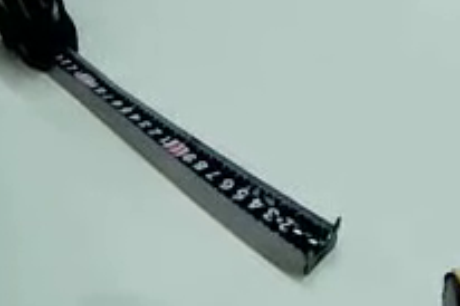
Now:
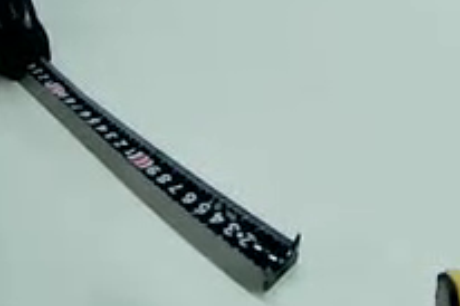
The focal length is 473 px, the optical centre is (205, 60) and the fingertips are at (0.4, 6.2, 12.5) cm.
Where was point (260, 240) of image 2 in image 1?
[299, 224]
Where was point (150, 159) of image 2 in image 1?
[186, 147]
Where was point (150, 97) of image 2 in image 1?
[181, 86]
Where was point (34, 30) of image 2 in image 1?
[62, 21]
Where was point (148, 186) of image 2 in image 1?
[184, 173]
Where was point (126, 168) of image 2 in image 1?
[161, 156]
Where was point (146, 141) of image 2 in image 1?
[180, 129]
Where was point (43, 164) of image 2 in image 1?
[72, 152]
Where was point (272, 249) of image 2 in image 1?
[312, 232]
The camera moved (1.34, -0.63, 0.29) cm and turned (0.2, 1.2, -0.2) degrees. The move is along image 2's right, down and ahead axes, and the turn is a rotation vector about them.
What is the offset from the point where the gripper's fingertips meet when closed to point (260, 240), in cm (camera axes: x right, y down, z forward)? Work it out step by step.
Match in image 1: (299, 224)
Lens distortion: too large to triangulate
Depth by eye ≈ 20.8 cm
Right of the camera ≈ 2.5 cm
Down from the camera ≈ 8.4 cm
From the fingertips = (right, down, depth) - fingertips = (2.5, 8.4, 20.8) - (0.4, 6.2, 12.5) = (2.1, 2.2, 8.3) cm
Between the fingers? no
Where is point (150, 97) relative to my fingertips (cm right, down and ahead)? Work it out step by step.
Match in image 1: (181, 86)
Lens distortion: small
With the camera's turn undone = (181, 86) rotated by (-0.2, -1.2, 0.2) degrees = (171, 88)
Parallax in x = 171 - 150 = 21 px
Pixels from centre = 171 - 205 = -34 px
Depth = (focal length * move right - pixels from centre * move ahead) / parallax = (473 * 1.34 - (-34) * 0.29) / 21 = (633.82 - (-9.86)) / 21 = 643.68 / 21 = 30.7 cm
Right of the camera = (x - centre x) * depth / focal length = (150 - 205) * 30.7 / 473 = -3.6 cm
Down from the camera = (y - centre y) * depth / focal length = (97 - 60) * 30.7 / 473 = 2.4 cm
From the fingertips = (right, down, depth) - fingertips = (-3.6, 2.4, 30.7) - (0.4, 6.2, 12.5) = (-4.0, -3.8, 18.2) cm
Between the fingers? no
